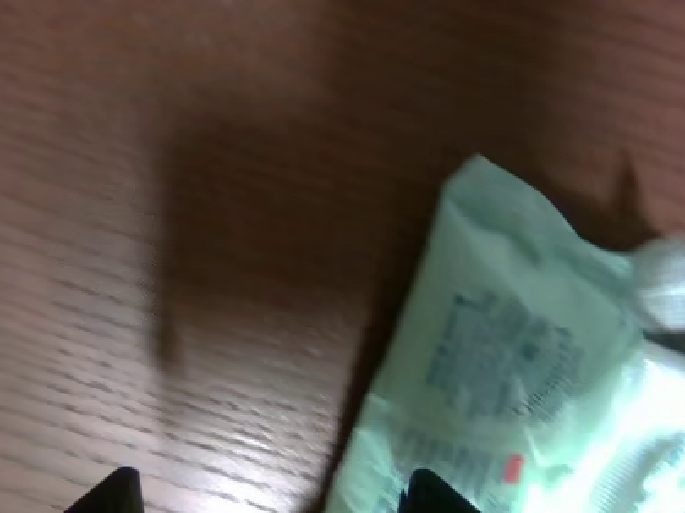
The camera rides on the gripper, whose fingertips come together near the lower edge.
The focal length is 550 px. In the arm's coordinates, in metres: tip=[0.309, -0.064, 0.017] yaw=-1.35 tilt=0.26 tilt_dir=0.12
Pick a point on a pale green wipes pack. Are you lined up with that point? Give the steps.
Pale green wipes pack: at (586, 429)
Going straight down, the gripper lands at: (260, 431)
Gap right in the picture: about 0.058 m
Gap up in the picture: about 0.012 m
Picture right, in the arm's axes = (cos(yaw), sin(yaw)) = (cos(-1.35), sin(-1.35)) = (0.219, -0.976)
Picture up, in the arm's axes = (-sin(yaw), cos(yaw)) = (0.976, 0.219)
Move = gap right * picture right + gap up * picture up = 0.058 * (0.219, -0.976) + 0.012 * (0.976, 0.219) = (0.024, -0.054) m
New position = tip + move = (0.309, -0.064) + (0.024, -0.054) = (0.333, -0.118) m
Length of the move = sqrt(0.024^2 + (-0.054)^2) = 0.059 m
Lined up (within 0.02 m)? 0.059 >= 0.02, so no
